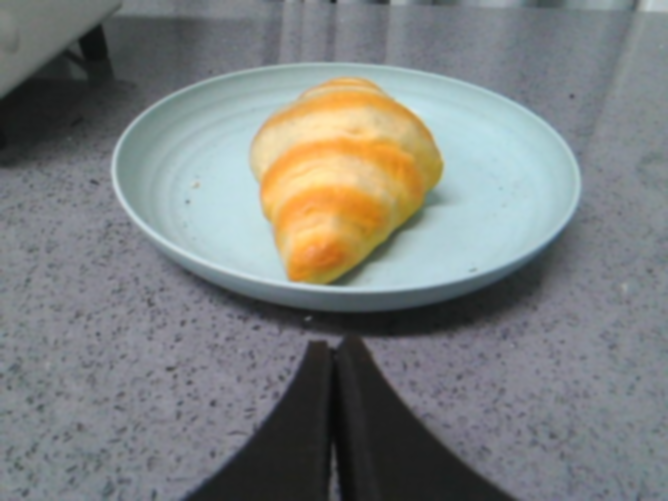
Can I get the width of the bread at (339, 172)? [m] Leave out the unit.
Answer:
0.076
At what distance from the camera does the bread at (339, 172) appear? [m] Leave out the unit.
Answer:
0.194
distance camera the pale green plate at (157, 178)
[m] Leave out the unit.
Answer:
0.241
